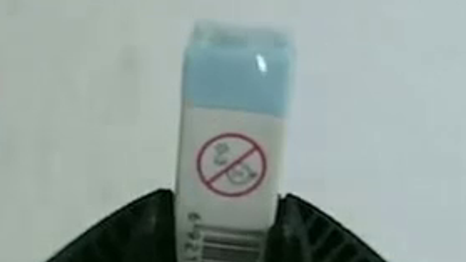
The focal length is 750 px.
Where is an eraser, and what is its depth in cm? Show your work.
Pixel: (233, 136)
Edges: (173, 205), (275, 213)
Size in the image = sqrt((275 - 173)^2 + (213 - 205)^2) = 102 px
Actual size: about 1.8 cm
Distance = focal length * actual size / size in the image = 750 * 1.8 / 102 = 13.2 cm
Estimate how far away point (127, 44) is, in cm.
31.3
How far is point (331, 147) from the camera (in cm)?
33.4
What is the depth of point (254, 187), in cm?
13.2
